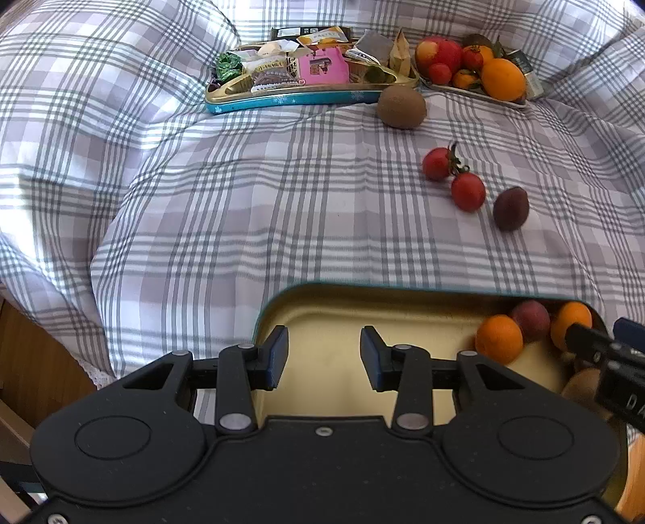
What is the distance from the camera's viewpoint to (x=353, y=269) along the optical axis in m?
0.24

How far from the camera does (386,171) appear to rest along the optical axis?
290 millimetres

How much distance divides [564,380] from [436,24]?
1.817 feet

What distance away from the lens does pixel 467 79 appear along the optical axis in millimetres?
341

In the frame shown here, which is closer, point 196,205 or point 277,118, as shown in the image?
point 196,205

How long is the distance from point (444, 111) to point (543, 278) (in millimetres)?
249

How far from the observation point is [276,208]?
0.27 m

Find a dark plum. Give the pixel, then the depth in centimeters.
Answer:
[511, 208], 23.0 centimeters

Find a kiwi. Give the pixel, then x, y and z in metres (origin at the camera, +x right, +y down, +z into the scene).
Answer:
(400,107), at (0.084, -0.175, 0.298)

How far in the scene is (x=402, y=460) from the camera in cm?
4.9

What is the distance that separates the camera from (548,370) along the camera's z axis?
192mm

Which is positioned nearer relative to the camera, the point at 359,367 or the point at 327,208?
the point at 359,367

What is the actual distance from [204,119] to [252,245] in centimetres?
22.9

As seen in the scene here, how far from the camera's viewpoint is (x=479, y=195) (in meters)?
0.25

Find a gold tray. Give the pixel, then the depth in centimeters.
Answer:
(343, 306), 21.9 centimeters

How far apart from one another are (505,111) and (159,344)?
51.5cm

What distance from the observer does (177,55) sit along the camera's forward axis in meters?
0.33

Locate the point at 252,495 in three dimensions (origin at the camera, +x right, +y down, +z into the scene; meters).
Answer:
(-0.013, 0.040, 0.040)

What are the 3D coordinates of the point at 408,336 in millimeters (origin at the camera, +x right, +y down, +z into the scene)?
(60, 53, 211)

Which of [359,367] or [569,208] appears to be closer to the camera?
[359,367]
